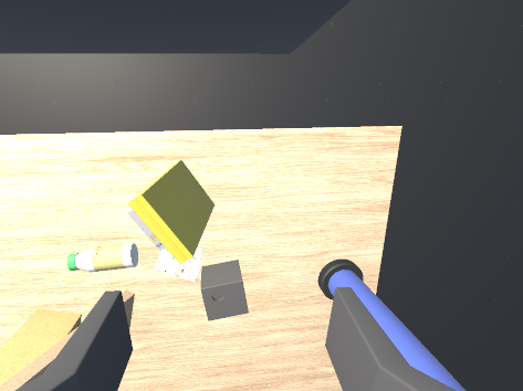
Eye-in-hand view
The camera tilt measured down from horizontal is 72 deg.
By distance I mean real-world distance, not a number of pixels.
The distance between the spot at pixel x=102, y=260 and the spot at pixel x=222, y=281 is 21.1 centimetres.
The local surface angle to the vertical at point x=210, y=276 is 0 deg.
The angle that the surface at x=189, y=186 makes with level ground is 77 deg.
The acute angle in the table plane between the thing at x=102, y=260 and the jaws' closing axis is 5 deg.
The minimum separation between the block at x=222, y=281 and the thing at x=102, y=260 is 11.9 centimetres.
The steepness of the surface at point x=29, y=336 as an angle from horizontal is 90 deg.
